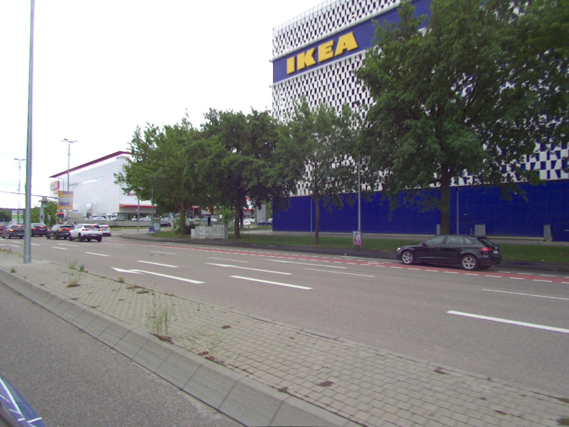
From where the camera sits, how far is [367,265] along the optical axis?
15502 millimetres

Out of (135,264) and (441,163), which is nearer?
(135,264)

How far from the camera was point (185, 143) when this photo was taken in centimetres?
3479

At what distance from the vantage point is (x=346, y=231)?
42.9 meters

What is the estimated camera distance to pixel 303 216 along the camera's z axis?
4753 cm

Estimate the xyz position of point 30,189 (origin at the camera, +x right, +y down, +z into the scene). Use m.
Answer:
(-7.99, -0.74, 11.19)

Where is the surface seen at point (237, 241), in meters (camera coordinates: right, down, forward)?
(-4.51, 2.66, 34.18)

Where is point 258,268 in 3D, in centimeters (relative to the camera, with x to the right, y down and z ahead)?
(-95, 198, 1311)

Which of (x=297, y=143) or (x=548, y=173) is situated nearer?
(x=297, y=143)

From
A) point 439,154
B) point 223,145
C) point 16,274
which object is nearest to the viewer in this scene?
point 16,274

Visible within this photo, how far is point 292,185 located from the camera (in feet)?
106

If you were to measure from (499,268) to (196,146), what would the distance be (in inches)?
948

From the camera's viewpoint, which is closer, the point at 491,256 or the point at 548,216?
the point at 491,256

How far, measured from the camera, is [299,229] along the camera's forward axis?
158ft

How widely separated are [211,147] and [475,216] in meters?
25.8

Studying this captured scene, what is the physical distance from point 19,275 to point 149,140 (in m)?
32.8

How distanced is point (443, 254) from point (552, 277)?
3.68 metres

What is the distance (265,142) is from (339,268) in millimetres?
23904

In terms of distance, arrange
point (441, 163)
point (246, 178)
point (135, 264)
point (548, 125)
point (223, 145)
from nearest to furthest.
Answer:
point (135, 264), point (441, 163), point (548, 125), point (246, 178), point (223, 145)

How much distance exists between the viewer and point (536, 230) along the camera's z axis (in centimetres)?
2998

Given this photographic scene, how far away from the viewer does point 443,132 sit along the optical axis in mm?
17598

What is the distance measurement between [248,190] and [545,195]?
85.2ft

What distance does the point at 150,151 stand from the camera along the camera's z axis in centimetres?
4298
